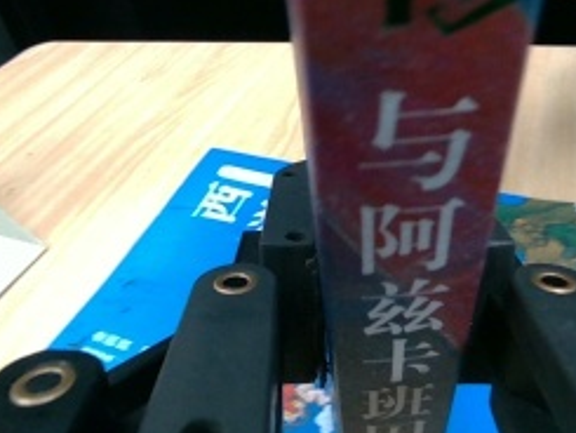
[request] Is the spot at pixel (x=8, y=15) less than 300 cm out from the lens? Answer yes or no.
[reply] Yes.
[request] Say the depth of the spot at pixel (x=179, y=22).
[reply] 132.9 cm.
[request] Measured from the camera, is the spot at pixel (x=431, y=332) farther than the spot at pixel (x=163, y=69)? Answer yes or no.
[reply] No.
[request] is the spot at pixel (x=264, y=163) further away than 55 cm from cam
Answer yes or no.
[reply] No.
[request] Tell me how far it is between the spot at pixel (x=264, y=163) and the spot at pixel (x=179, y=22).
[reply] 118.1 cm.
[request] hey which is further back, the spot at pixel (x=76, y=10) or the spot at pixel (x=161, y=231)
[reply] The spot at pixel (x=76, y=10).
